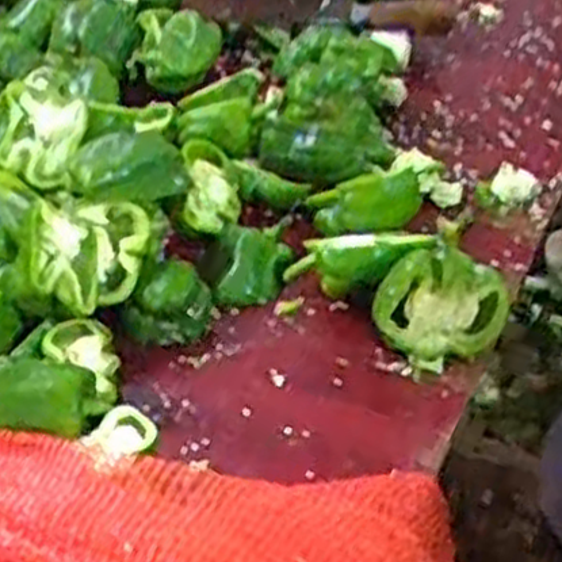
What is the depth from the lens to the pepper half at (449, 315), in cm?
69.0
